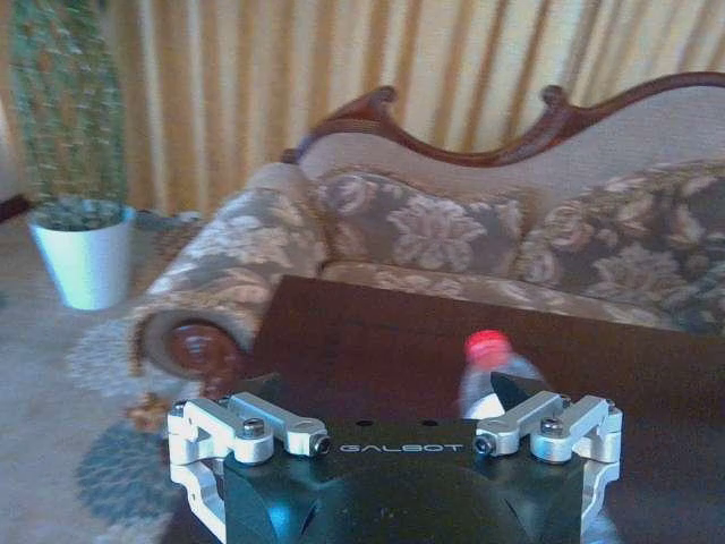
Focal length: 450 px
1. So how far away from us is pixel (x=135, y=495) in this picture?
Around 1108 mm
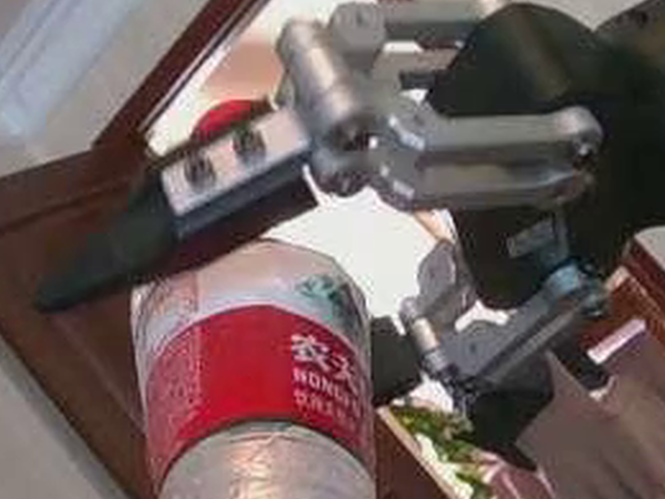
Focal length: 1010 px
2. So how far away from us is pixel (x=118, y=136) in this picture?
Around 2915 mm
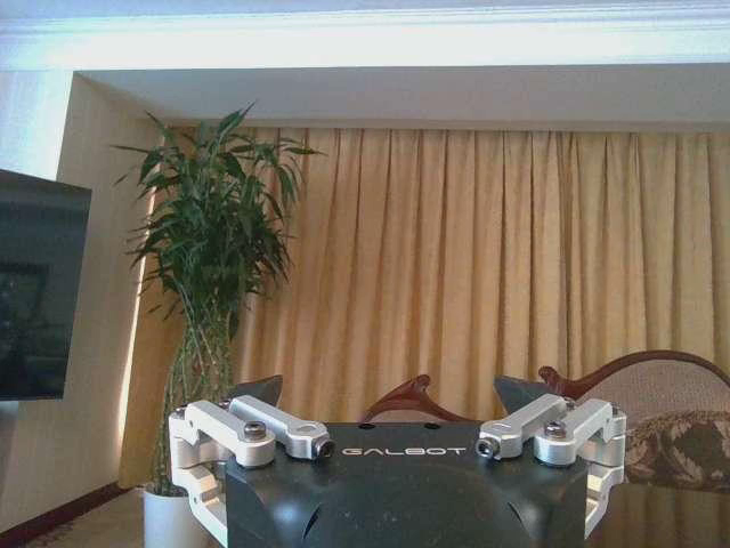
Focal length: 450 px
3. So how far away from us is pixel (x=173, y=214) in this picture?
Around 2086 mm
